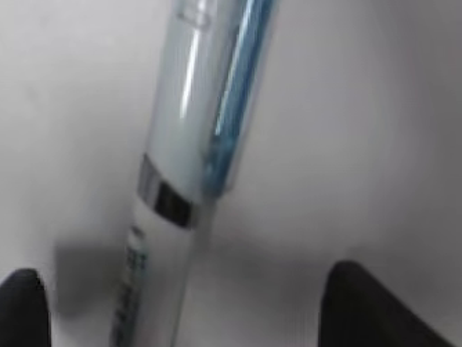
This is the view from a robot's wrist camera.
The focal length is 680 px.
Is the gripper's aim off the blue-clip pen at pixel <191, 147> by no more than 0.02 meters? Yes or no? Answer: no
